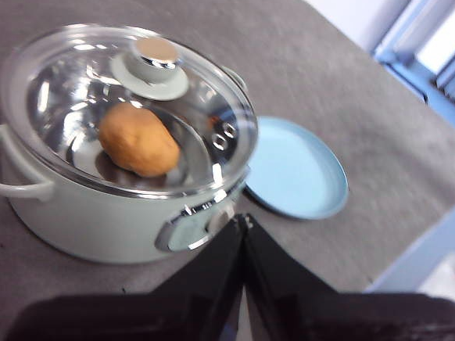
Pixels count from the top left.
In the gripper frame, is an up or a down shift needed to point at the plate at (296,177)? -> Move down.
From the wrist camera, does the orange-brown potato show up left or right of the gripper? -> Left, judging by the image.
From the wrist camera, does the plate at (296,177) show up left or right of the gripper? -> Right, judging by the image.
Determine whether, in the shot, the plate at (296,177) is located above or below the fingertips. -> The plate at (296,177) appears above the fingertips in the shot.
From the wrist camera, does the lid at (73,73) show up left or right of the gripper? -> Left, judging by the image.
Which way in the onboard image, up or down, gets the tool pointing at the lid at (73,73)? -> The gripper should go up.
